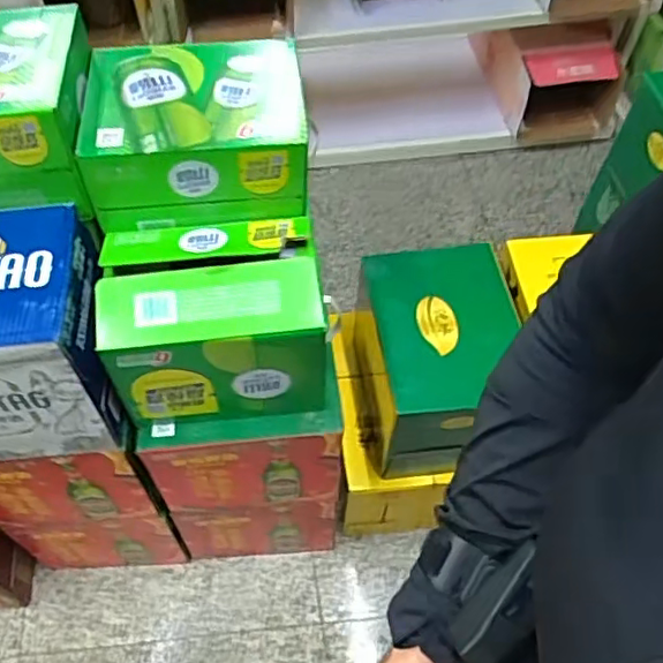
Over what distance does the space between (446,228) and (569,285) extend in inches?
65.82

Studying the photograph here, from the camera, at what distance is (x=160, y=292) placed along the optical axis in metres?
0.800

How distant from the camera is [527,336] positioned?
426 mm

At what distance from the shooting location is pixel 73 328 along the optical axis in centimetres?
75.9

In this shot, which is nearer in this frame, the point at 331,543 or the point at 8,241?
the point at 8,241

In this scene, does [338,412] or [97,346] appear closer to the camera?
[97,346]

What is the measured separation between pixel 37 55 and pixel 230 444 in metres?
0.569

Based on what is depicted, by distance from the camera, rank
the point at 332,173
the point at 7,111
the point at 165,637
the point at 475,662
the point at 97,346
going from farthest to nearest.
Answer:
the point at 332,173, the point at 165,637, the point at 97,346, the point at 7,111, the point at 475,662

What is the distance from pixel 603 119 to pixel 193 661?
6.333 ft

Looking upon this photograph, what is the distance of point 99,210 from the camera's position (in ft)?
2.783

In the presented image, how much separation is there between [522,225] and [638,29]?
659 mm

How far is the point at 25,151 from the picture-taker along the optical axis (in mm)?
755

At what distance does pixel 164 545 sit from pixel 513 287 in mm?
799

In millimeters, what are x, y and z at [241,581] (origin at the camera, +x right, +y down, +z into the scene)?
(-188, 509, 1398)

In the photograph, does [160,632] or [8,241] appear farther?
[160,632]

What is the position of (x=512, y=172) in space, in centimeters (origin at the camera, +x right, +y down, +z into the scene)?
(56.0, -50.4, 223.1)

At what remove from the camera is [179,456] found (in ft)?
3.197

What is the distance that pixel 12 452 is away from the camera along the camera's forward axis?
2.983ft

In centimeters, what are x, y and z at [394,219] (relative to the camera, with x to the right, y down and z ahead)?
(17.8, -33.1, 204.5)

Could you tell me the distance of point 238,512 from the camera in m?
1.215

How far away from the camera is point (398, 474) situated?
4.047ft

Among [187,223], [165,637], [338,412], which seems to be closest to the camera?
[187,223]

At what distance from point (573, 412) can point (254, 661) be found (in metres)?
1.131
